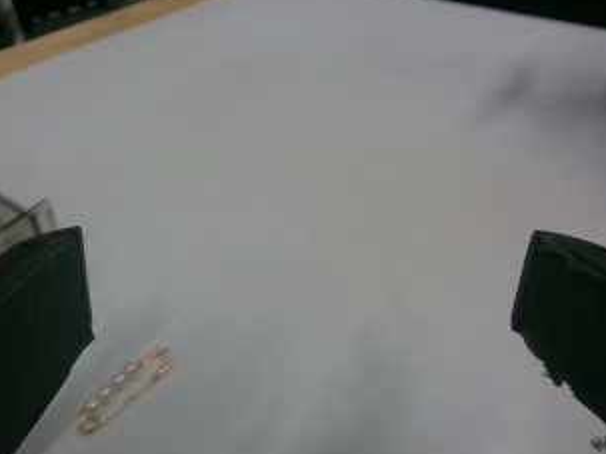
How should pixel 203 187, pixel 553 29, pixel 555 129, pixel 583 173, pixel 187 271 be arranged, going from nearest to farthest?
pixel 187 271 < pixel 203 187 < pixel 583 173 < pixel 555 129 < pixel 553 29

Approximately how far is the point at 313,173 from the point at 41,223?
0.537ft

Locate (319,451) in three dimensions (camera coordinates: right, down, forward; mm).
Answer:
(5, 73, 142)

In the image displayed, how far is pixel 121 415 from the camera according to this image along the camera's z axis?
0.14 m

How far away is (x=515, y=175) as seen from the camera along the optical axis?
0.897ft

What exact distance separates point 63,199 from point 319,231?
0.13 meters

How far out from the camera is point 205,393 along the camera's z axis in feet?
0.50

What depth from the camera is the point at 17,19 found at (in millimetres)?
1293

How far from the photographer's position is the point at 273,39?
1.316 ft

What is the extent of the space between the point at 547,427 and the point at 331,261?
0.10 metres

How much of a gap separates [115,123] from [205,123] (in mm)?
59

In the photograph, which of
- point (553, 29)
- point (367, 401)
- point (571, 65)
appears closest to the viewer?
point (367, 401)

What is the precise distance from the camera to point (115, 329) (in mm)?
165

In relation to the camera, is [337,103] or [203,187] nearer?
[203,187]

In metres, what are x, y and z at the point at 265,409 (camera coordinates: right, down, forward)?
(-0.014, 0.063, 0.150)

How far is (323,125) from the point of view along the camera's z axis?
0.968ft

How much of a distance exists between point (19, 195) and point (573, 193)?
30.9 cm

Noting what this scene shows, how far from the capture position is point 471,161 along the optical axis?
280 millimetres

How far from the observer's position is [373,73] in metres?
0.36

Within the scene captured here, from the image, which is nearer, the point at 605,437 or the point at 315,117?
the point at 605,437

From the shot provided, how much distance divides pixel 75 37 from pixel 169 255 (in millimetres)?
332

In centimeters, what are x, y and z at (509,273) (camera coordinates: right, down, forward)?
(9.5, 2.2, 21.2)
